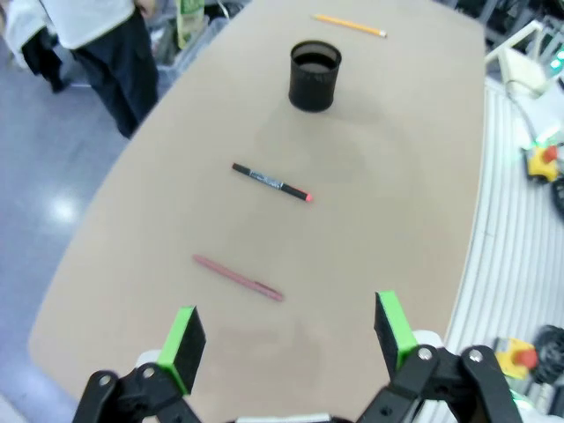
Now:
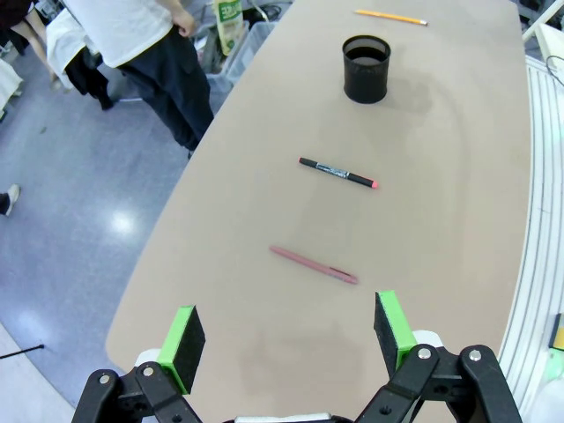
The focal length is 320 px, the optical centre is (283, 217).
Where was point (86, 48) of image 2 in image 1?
[45, 27]
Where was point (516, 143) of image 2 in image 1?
[464, 165]
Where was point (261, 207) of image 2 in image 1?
[188, 212]
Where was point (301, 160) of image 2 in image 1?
[235, 166]
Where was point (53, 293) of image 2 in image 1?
out of view
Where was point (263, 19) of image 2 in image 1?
[224, 16]
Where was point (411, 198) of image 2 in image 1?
[347, 215]
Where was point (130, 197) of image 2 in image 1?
[70, 186]
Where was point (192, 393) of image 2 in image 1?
hidden
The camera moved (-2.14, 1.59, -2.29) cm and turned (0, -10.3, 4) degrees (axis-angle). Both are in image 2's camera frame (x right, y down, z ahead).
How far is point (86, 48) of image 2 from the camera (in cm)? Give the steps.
Match in image 1: (45, 27)
Lens distortion: too large to triangulate
Depth ≈ 166.0 cm
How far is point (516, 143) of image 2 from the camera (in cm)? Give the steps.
Match in image 1: (464, 165)
Lens distortion: too large to triangulate
Depth ≈ 46.9 cm
